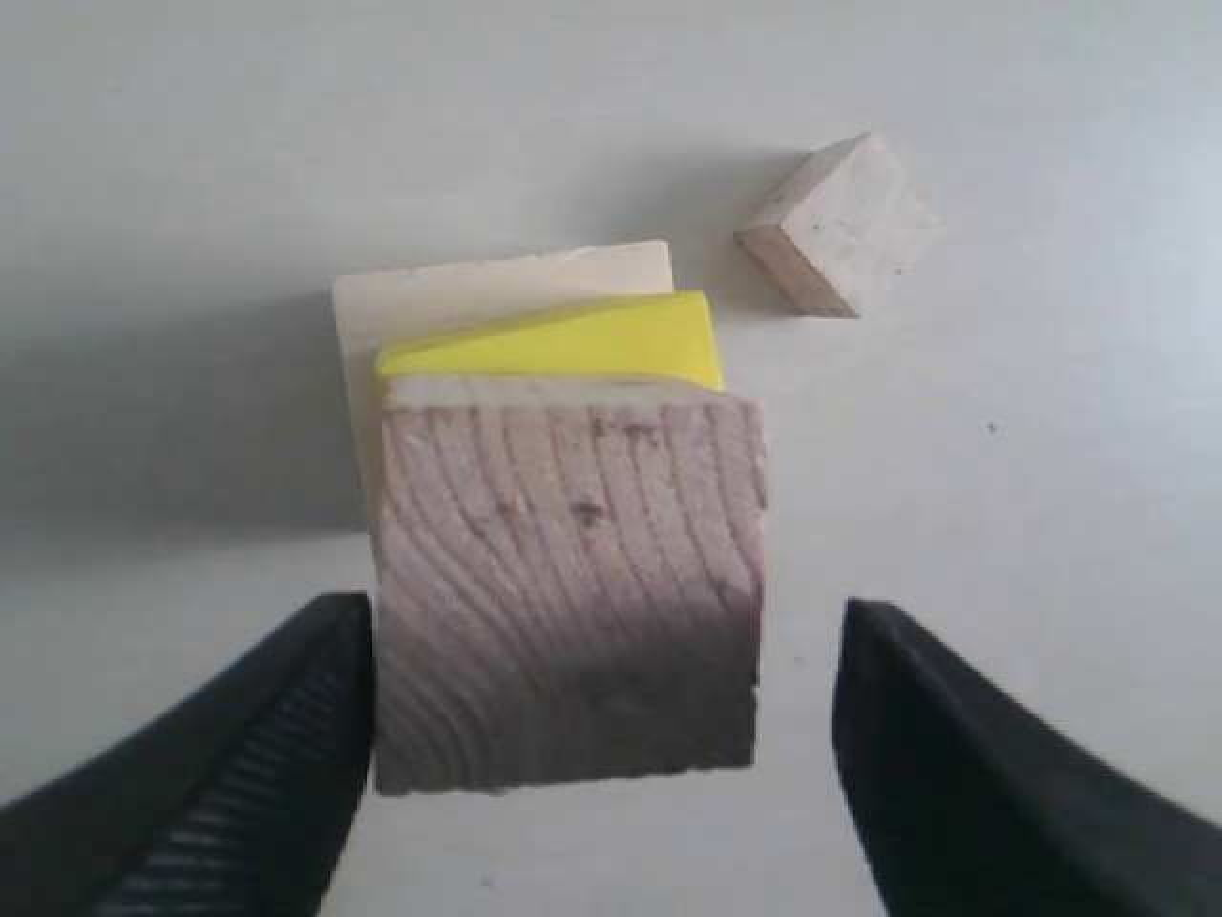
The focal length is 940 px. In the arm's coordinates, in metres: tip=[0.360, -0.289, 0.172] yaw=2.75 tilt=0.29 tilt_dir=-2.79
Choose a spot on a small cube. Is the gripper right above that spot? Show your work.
Small cube: at (846, 224)
Where the gripper would land: (620, 666)
Gap right in the image ≈ 0.103 m
Gap up in the image ≈ 0.062 m
Image right, in the arm's axes = (cos(yaw), sin(yaw)) = (cos(2.75), sin(2.75)) = (-0.924, 0.382)
Image up, in the arm's axes = (-sin(yaw), cos(yaw)) = (-0.382, -0.924)
Move = gap right * image right + gap up * image up = 0.103 * (-0.924, 0.382) + 0.062 * (-0.382, -0.924) = (-0.119, -0.018) m
New position = tip + move = (0.360, -0.289) + (-0.119, -0.018) = (0.241, -0.307) m
Distance to move = sqrt((-0.119)^2 + (-0.018)^2) = 0.120 m
Lined up (within 0.02 m)? 0.120 >= 0.02, so no
